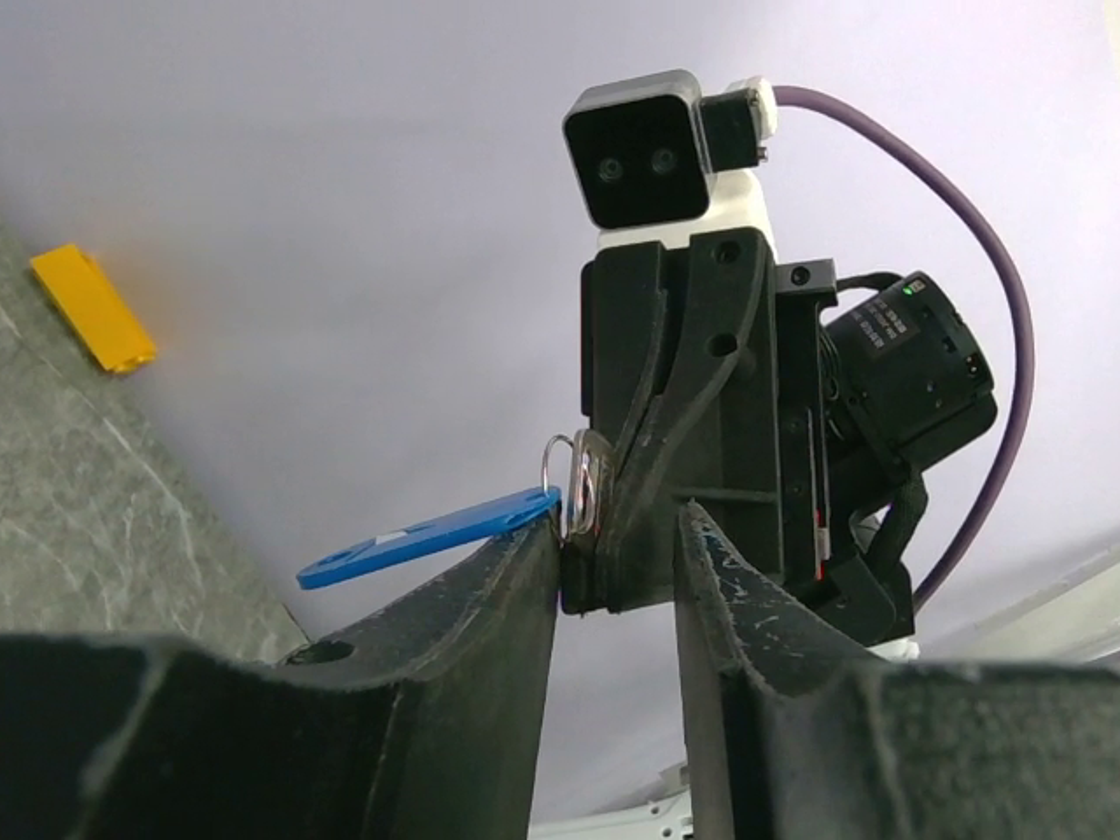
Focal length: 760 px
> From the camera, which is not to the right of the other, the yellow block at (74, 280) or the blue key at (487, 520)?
the yellow block
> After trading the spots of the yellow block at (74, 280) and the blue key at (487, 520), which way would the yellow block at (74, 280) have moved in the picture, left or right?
right
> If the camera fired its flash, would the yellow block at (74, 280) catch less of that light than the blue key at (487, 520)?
yes
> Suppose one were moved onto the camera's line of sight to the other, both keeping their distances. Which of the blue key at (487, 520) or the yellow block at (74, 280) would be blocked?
the yellow block
